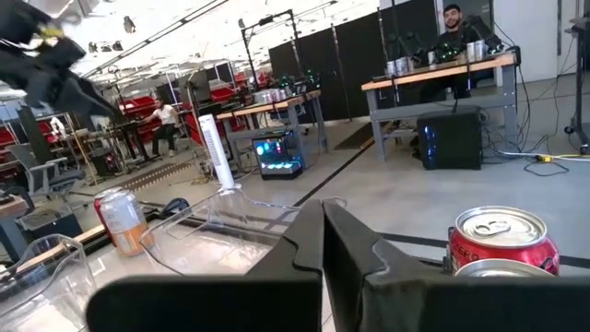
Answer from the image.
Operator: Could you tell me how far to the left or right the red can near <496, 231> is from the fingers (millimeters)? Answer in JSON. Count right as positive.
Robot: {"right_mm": 129}
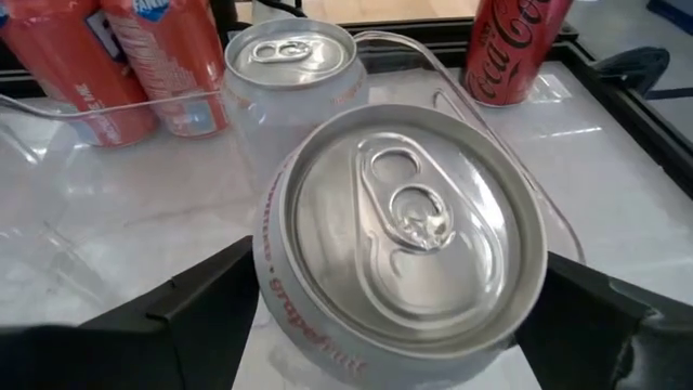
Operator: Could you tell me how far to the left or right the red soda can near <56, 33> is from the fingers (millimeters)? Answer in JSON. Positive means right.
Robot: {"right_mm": -193}
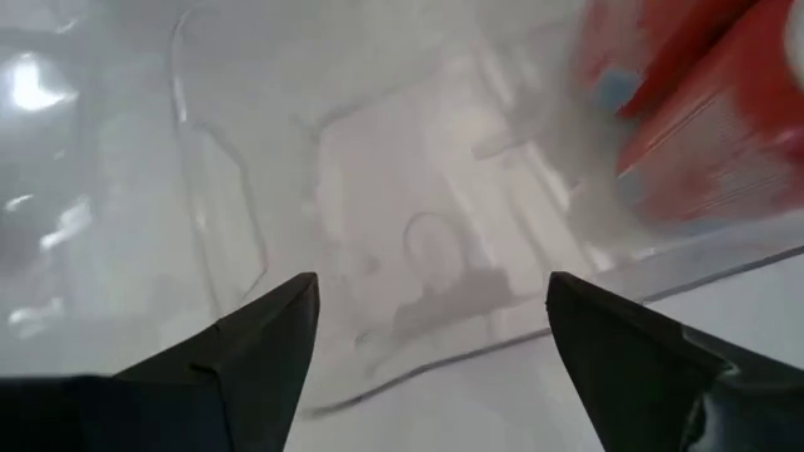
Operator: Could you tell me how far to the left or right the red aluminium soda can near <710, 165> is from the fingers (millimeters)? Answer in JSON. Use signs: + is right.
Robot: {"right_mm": 97}
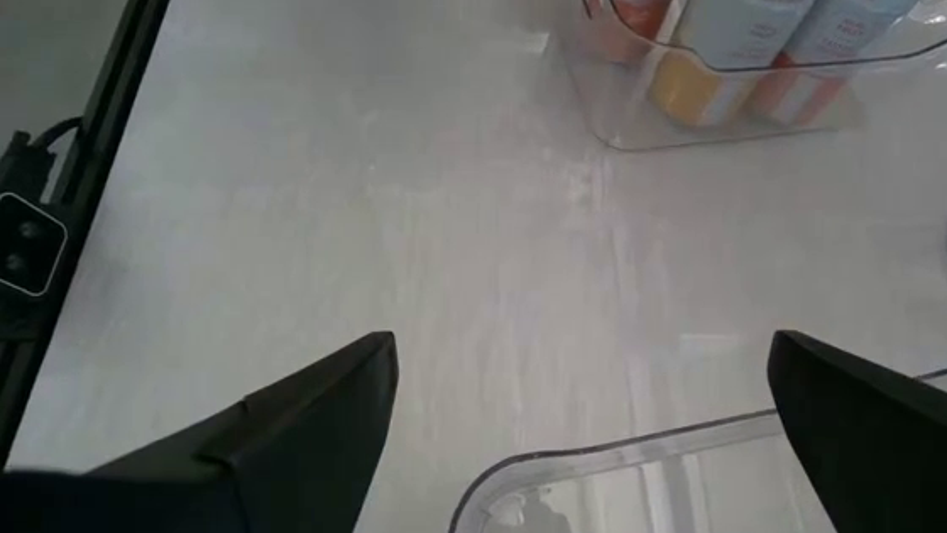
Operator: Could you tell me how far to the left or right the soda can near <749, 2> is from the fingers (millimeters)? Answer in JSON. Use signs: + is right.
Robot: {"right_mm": 106}
